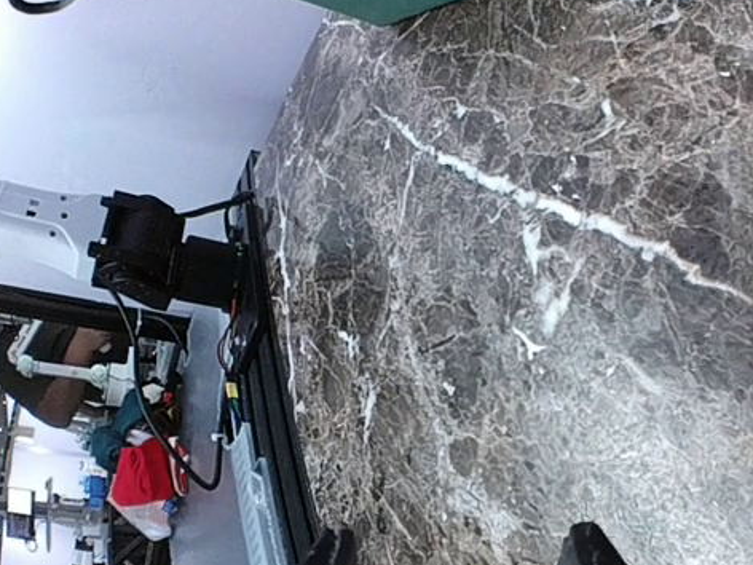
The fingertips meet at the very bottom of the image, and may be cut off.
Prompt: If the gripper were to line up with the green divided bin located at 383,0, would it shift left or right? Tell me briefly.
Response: Left, as far as I can tell.

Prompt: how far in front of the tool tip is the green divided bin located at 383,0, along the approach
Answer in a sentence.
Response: The green divided bin located at 383,0 is 30.5 cm ahead.

